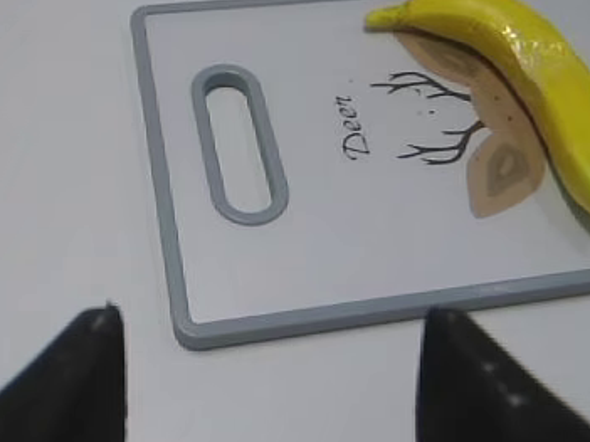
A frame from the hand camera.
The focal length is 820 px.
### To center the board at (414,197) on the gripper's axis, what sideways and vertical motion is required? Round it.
8 centimetres to the right, then 10 centimetres down

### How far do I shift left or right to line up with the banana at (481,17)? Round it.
13 centimetres to the right

